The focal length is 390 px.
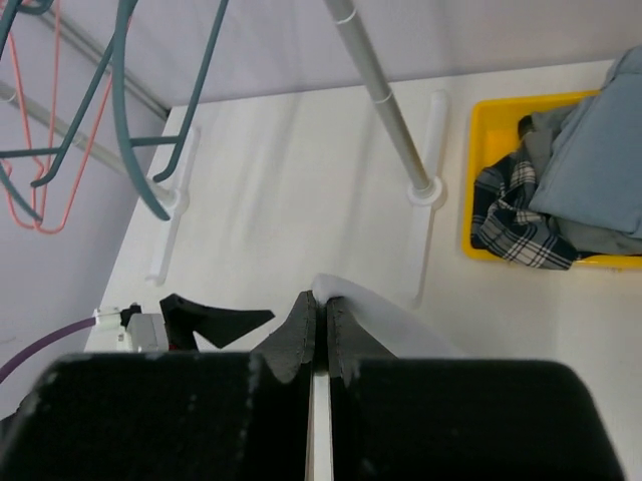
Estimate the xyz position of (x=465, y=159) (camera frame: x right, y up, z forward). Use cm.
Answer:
(22.4, 13.4, 62.3)

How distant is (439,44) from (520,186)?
11.45 inches

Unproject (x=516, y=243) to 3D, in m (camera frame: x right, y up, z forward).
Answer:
(0.225, 0.001, 0.462)

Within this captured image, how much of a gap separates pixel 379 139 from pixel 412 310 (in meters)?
0.31

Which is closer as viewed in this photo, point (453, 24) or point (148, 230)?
point (453, 24)

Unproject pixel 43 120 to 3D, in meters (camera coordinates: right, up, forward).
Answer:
(-0.508, 0.222, 0.698)

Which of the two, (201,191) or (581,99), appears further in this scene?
(201,191)

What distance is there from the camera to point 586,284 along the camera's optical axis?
0.50 m

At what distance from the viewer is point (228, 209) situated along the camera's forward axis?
0.78 m

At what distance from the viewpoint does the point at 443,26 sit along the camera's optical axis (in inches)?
23.93

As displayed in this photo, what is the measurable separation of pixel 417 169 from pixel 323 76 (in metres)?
0.35

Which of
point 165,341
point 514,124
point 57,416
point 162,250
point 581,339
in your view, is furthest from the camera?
point 162,250

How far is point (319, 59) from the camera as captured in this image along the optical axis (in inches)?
28.74

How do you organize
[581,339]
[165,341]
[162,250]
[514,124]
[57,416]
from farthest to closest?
[162,250] > [514,124] > [581,339] > [165,341] > [57,416]

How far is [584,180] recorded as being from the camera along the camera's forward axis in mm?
445

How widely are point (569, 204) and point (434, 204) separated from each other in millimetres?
191

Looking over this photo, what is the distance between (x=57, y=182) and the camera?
31.12 inches

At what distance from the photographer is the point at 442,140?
2.114 feet

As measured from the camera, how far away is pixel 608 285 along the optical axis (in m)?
0.49

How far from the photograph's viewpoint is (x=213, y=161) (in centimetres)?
84.4

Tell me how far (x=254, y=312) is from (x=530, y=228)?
0.33 m

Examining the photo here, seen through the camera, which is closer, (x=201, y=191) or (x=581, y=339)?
(x=581, y=339)

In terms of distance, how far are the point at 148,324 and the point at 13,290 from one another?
0.58 m
